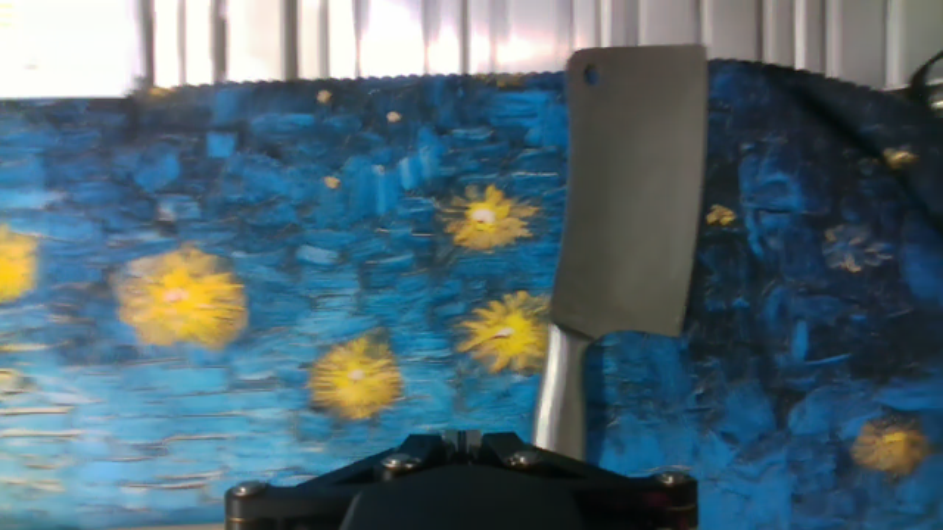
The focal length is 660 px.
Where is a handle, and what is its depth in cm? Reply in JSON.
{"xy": [562, 402], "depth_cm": 38.0}
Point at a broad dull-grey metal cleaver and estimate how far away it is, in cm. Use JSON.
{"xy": [637, 87], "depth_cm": 39.5}
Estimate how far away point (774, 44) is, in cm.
40.6
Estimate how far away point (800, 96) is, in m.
0.400
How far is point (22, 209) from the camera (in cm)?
37.1
